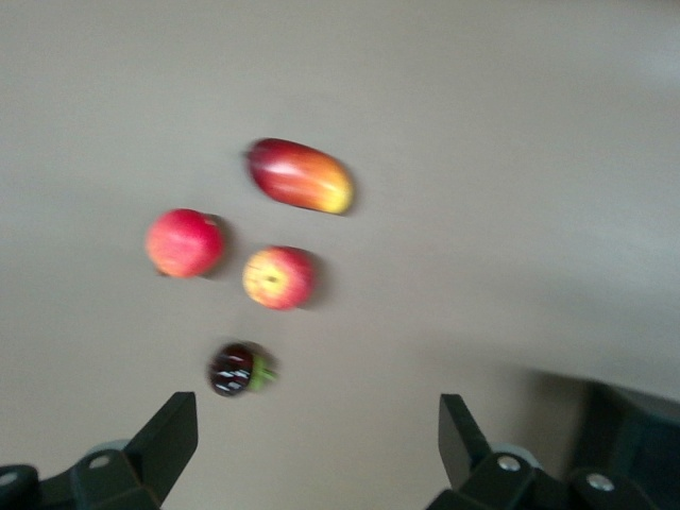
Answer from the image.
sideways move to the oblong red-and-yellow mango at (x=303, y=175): Left: 3.2 cm.
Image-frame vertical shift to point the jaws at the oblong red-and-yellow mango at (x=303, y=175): Up.
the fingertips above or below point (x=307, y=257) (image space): Below.
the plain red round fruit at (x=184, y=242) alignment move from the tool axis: Left: 16.3 cm / up: 5.5 cm.
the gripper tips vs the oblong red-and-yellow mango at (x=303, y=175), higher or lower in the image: Lower.
